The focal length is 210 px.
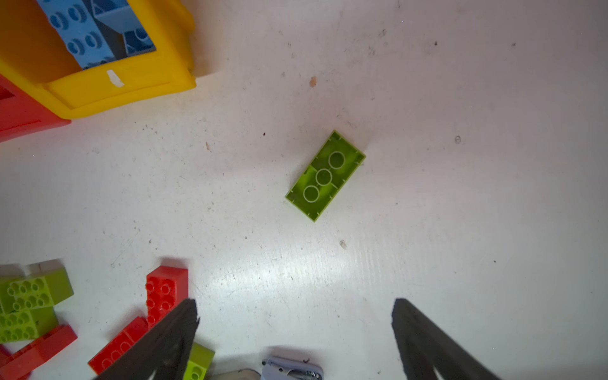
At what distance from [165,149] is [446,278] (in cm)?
28.3

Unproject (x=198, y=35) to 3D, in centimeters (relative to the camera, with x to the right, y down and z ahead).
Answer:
(-8.4, -12.6, 18.8)

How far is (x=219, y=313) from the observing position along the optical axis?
8.77 inches

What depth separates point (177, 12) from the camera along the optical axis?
160 millimetres

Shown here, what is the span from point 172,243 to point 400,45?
0.269m

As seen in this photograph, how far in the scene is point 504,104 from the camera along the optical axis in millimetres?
166

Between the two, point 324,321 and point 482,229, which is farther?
point 324,321

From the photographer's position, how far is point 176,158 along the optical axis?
0.676ft

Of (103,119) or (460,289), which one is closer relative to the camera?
(460,289)

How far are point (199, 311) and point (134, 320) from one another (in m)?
0.069

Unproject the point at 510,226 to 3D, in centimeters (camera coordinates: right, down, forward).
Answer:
(18.1, 2.9, 17.7)

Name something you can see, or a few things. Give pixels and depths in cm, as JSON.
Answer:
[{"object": "long green brick", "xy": [325, 176], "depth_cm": 17.2}]

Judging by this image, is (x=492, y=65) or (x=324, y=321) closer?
(x=492, y=65)

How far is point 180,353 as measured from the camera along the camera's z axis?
0.265 ft

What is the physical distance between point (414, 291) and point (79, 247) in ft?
1.143

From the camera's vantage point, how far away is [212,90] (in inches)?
7.61

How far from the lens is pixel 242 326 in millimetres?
221

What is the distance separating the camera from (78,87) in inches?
6.39
